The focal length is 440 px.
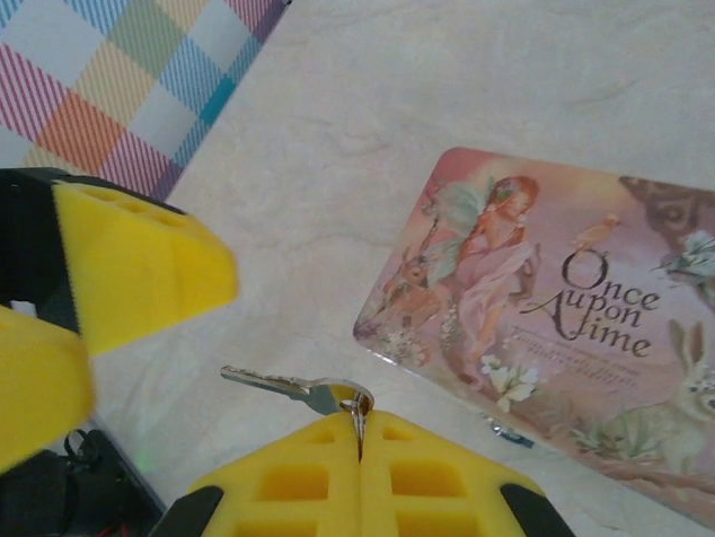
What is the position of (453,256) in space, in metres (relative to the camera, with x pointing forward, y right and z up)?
(0.327, 0.071, 0.009)

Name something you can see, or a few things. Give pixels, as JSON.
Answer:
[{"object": "key", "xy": [293, 387]}]

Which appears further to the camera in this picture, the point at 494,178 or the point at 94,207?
the point at 494,178

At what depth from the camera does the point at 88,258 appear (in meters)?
0.139

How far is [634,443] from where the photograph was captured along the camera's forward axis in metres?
0.239

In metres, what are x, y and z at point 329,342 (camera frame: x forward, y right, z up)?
(0.450, -0.028, -0.075)

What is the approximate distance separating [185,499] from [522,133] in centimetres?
44.9

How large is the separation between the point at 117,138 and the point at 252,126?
8.29 inches

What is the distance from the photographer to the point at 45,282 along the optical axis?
0.472 feet

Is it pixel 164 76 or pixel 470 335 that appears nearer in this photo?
pixel 470 335

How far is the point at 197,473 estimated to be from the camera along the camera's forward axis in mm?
467

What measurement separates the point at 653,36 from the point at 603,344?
0.323m

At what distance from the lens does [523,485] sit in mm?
64

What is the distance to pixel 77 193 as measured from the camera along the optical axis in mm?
135

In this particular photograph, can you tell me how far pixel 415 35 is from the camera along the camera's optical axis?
0.555 metres

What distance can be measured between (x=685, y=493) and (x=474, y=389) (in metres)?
0.115

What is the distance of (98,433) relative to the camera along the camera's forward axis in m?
0.546

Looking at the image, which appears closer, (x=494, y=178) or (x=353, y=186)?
(x=494, y=178)
